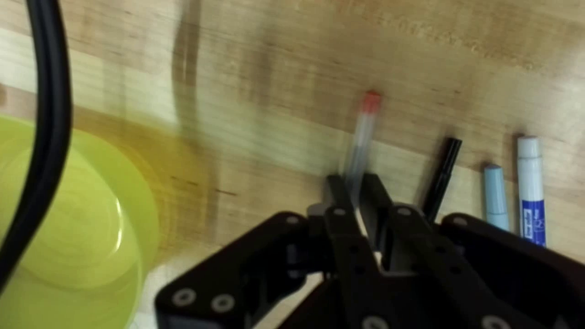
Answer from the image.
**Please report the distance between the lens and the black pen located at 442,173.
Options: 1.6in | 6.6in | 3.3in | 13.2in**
6.6in

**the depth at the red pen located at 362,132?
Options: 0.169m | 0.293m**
0.169m

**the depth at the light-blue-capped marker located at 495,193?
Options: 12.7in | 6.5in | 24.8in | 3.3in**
6.5in

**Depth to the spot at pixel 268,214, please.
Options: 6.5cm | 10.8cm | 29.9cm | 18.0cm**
18.0cm

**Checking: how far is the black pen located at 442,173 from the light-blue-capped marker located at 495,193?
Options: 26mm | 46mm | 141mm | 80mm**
26mm

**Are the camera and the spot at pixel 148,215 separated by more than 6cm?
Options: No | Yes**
Yes

